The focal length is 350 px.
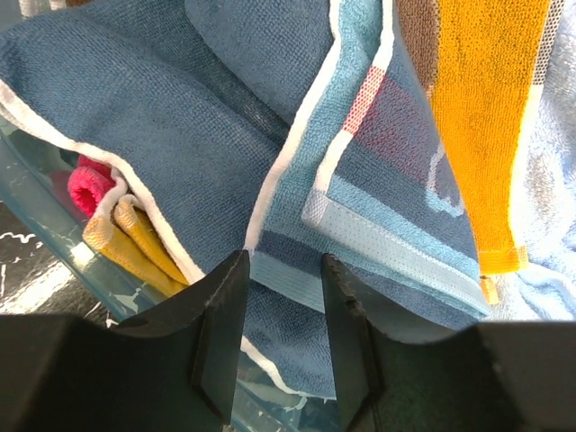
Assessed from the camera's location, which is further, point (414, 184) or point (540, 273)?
point (540, 273)

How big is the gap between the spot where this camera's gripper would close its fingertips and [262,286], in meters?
0.020

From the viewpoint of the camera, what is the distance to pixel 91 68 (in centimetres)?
13.3

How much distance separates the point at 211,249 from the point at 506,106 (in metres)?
0.161

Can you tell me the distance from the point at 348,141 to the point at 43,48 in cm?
12.2

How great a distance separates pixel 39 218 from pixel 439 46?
19.4 cm

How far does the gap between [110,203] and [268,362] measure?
10.8 cm

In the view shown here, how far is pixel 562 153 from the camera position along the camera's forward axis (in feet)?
0.577

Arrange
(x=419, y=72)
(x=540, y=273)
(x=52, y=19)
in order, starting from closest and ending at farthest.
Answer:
(x=52, y=19) < (x=419, y=72) < (x=540, y=273)

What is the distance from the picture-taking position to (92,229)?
0.437ft

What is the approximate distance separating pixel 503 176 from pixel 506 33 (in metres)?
0.075

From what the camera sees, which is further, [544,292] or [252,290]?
[544,292]

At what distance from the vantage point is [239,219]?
6.21 inches

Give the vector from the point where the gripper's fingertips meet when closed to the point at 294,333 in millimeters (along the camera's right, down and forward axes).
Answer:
(4, 35, 17)

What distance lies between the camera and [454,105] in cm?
18.4

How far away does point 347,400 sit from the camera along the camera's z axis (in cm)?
8.4

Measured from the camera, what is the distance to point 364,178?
5.84 inches

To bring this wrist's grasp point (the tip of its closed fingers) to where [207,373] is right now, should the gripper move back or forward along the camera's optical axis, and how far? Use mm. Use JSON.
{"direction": "back", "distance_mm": 72}

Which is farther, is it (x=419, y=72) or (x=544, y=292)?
(x=544, y=292)

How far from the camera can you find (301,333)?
16.6 centimetres

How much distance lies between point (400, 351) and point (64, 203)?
142 millimetres

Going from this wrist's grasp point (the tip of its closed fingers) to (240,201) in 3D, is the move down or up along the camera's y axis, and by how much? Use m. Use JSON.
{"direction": "up", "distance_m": 0.027}

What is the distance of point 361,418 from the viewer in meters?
0.076

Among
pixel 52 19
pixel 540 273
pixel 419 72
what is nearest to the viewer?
pixel 52 19

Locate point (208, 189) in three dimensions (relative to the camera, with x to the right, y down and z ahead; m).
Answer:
(-0.036, -0.013, 0.156)

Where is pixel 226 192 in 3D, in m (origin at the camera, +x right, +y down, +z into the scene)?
(-0.028, -0.012, 0.155)

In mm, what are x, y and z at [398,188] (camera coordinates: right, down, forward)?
(48, -13, 153)
